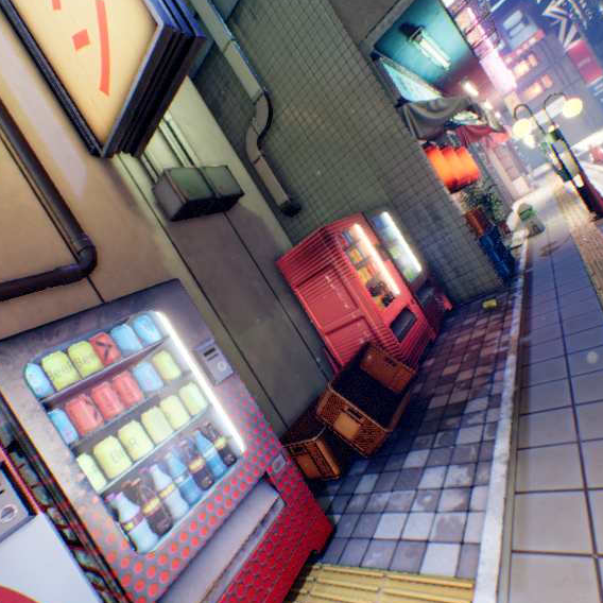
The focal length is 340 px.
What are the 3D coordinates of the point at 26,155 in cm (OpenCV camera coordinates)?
(-221, -118, 275)

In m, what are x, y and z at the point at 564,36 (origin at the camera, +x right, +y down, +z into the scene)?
(29.00, -29.23, 36.35)

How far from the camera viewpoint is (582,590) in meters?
1.30

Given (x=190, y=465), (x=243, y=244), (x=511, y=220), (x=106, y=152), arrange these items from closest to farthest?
(x=190, y=465) → (x=106, y=152) → (x=243, y=244) → (x=511, y=220)

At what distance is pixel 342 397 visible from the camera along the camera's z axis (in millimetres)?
2893

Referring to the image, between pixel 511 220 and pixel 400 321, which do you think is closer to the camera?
pixel 400 321

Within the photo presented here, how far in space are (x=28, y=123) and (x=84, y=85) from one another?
655mm

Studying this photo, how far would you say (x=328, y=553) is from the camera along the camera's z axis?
2.27 meters

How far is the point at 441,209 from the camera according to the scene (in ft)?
17.5

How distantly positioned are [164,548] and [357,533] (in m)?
1.24

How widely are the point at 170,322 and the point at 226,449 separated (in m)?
0.92

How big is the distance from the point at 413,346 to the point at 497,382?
1.33m

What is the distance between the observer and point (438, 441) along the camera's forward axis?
2.67m

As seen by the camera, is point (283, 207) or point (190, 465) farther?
point (283, 207)

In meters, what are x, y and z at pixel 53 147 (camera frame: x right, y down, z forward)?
(-2.28, -1.42, 3.14)

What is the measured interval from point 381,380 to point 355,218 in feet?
7.18

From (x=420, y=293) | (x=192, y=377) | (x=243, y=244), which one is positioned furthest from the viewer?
(x=420, y=293)

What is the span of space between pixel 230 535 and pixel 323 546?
0.76 metres

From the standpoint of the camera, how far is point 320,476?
3.15 metres

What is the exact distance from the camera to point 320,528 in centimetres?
232

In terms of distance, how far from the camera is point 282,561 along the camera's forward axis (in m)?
2.06

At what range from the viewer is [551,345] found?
2937 mm

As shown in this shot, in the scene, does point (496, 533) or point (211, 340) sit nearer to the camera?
point (496, 533)
